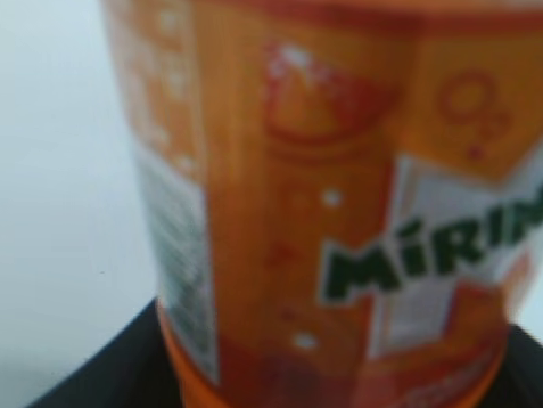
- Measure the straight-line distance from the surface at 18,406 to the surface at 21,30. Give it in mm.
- Somewhere around 249mm.
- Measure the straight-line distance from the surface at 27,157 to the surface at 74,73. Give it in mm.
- Somewhere around 73mm.
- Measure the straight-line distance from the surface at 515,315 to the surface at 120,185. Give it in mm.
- Somewhere around 174mm.
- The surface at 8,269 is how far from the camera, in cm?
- The camera is 22.2cm from the surface at 8,269.
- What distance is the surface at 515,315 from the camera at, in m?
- The depth is 0.215m.
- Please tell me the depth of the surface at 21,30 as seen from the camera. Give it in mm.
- Around 351mm.
